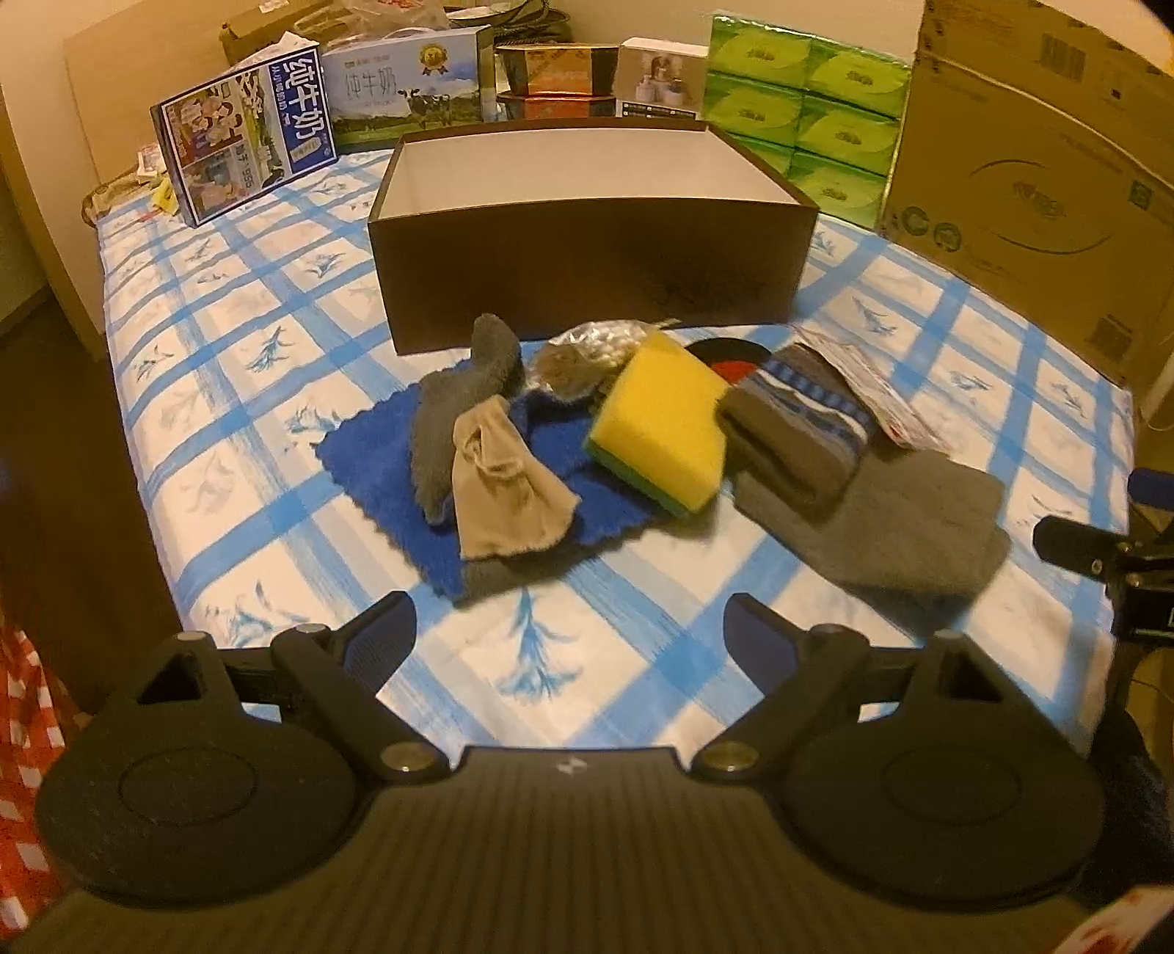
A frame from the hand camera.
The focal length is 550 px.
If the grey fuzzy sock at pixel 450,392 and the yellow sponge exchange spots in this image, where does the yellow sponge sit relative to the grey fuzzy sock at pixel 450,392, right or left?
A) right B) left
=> B)
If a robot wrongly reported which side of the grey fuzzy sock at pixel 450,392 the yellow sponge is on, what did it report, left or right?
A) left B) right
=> A)
